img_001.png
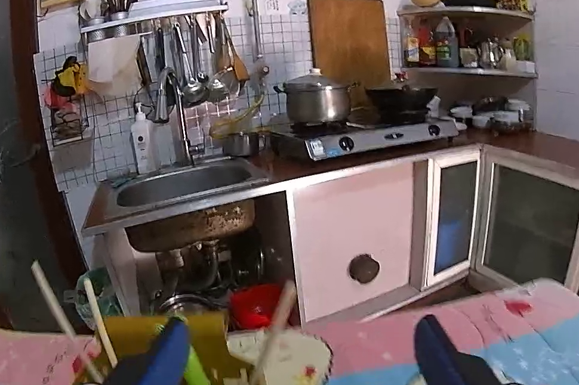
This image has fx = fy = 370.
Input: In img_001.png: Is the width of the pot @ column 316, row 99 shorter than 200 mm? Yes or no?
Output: no
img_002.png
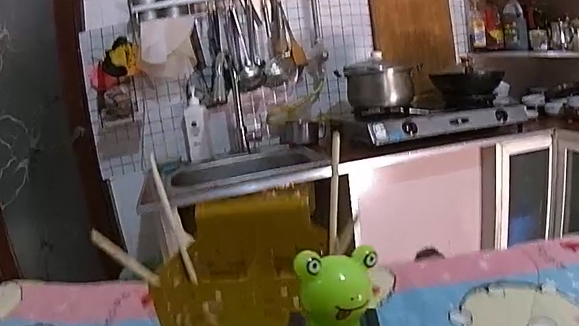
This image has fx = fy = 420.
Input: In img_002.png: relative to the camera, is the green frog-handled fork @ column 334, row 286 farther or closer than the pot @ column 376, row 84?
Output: closer
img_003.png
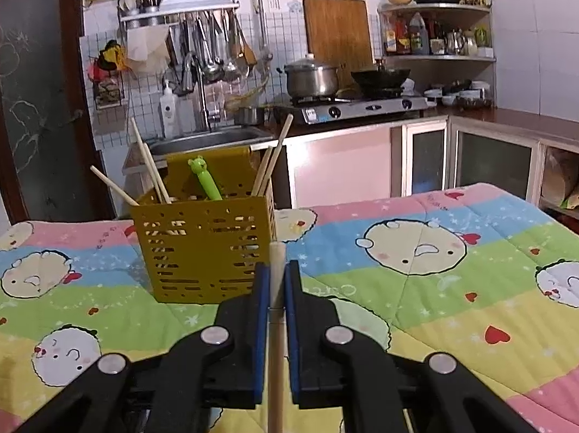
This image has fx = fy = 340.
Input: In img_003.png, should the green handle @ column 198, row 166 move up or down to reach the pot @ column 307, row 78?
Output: up
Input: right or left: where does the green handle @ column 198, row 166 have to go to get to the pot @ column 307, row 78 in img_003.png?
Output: right
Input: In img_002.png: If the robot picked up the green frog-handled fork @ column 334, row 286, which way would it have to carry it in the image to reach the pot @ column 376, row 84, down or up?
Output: up
